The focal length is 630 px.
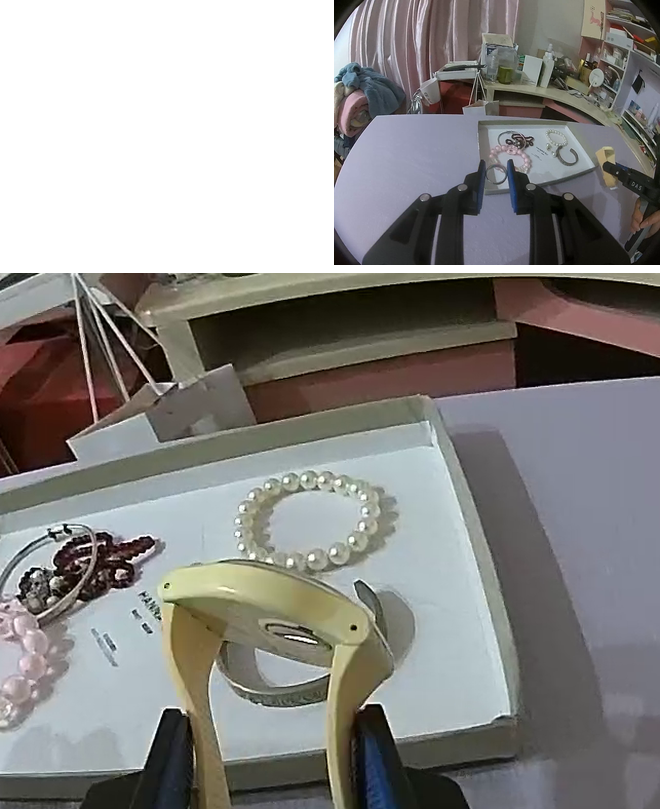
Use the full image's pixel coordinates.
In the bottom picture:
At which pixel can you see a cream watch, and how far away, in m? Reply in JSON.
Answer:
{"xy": [276, 723], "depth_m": 0.222}

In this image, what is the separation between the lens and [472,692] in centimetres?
21.4

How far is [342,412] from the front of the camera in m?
0.320

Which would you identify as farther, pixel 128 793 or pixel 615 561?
pixel 615 561

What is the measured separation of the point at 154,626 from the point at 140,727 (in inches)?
2.10

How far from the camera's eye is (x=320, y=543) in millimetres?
289

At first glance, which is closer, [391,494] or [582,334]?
[391,494]

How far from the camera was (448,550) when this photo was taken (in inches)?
10.56

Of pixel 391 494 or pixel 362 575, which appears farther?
pixel 391 494

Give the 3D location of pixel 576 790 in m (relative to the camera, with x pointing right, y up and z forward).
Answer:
(0.080, -0.078, 0.180)

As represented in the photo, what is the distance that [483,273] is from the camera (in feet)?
1.893

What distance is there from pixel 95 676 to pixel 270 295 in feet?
1.560

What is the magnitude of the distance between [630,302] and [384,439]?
413mm

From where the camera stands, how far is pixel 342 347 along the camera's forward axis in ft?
2.236

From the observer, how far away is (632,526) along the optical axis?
0.258 m

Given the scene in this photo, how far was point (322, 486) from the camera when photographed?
31.3 cm

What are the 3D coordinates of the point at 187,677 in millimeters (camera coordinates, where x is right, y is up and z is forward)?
(-28, -27, 121)

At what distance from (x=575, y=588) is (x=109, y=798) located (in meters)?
0.203
